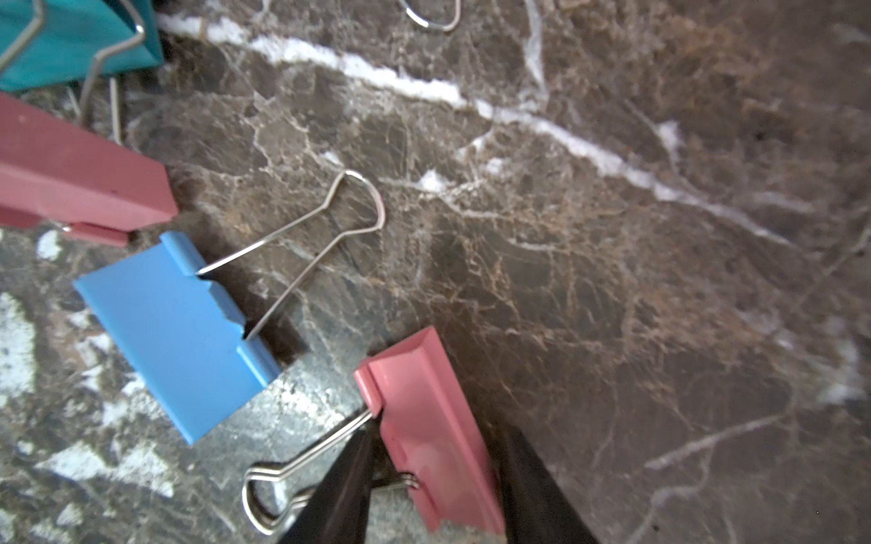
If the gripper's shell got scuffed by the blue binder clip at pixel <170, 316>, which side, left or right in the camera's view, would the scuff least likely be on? Right
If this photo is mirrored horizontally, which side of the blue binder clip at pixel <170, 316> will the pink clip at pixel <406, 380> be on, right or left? Left
